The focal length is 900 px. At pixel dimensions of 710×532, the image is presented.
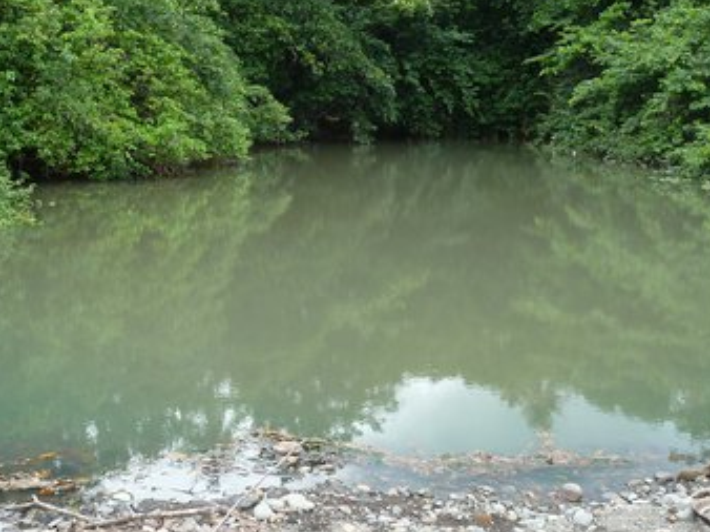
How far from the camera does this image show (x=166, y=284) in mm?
8005

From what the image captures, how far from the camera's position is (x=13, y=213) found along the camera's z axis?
10.2 m

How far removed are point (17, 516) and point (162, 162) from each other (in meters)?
11.5

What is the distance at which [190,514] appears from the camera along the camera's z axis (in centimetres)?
357

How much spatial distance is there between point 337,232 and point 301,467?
22.7 feet

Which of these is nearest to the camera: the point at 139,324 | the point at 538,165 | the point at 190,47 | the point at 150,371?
the point at 150,371

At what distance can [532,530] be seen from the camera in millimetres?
3660

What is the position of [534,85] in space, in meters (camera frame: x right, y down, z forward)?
(5.06, -5.13, 25.92)

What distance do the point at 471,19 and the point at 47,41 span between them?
55.5 feet

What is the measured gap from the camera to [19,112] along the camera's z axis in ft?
40.2

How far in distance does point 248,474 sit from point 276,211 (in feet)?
27.3

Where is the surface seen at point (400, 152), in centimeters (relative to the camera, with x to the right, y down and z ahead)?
(110, -281, 2243)

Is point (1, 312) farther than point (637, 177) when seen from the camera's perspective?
No

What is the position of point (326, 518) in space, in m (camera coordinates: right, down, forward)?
(-0.12, 1.02, 3.67)

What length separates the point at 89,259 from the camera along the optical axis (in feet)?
28.6

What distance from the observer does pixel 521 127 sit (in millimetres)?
26676

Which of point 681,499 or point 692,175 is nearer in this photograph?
point 681,499

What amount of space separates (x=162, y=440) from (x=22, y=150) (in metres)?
9.53

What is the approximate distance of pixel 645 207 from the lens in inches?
521

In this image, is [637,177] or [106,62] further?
[637,177]

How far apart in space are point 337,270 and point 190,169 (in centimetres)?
760

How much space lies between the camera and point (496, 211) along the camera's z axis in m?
13.0

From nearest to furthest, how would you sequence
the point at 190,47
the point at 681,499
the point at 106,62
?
the point at 681,499 → the point at 106,62 → the point at 190,47
